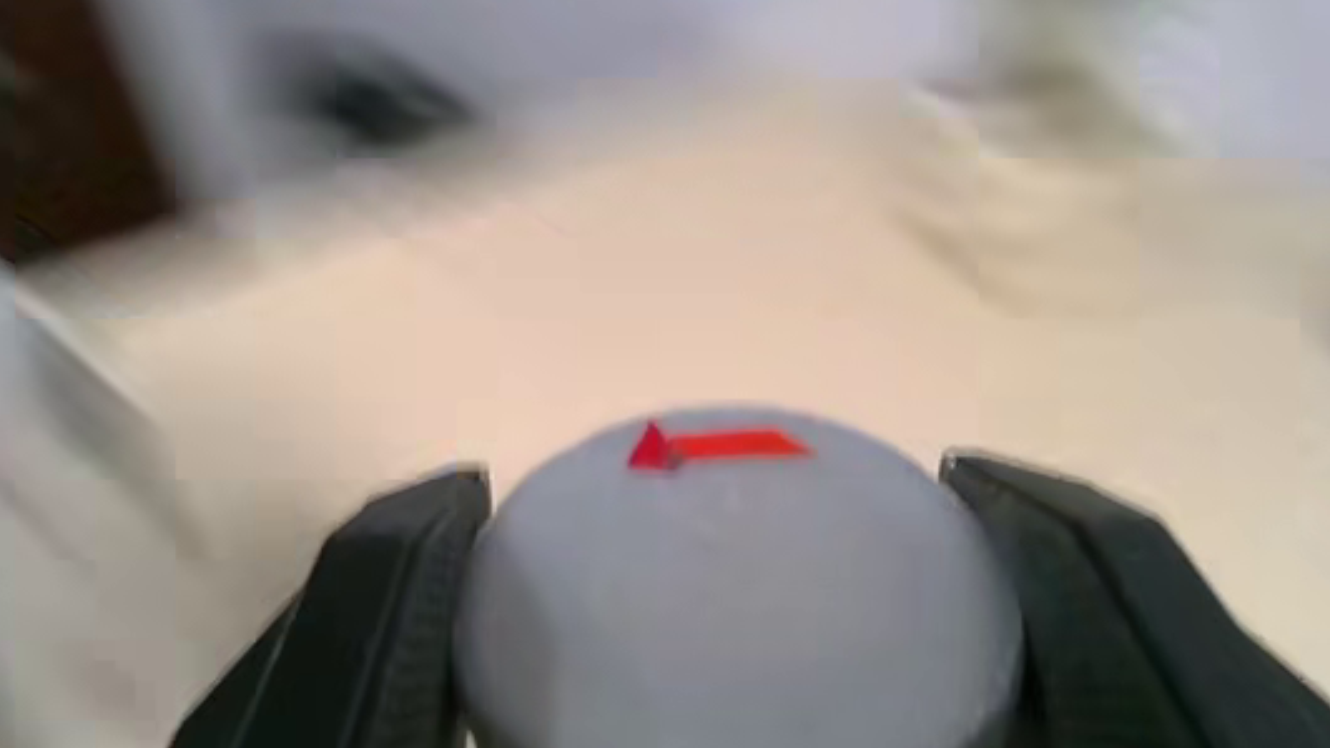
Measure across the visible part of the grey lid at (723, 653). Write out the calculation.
Real size: about 4.5 cm
Edge pixels: (455, 653), (1020, 653)
Apparent size = 1020 - 455 = 565 px
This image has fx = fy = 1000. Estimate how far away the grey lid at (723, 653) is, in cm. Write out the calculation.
Distance from the camera = focal length * real size / apparent size = 1000 * 4.5 / 565 = 8.0 cm
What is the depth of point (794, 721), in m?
0.072
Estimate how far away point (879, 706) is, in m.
0.072
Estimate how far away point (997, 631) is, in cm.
7.8
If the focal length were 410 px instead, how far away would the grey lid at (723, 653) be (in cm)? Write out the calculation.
Distance from the camera = focal length * real size / apparent size = 410 * 4.5 / 565 = 3.3 cm
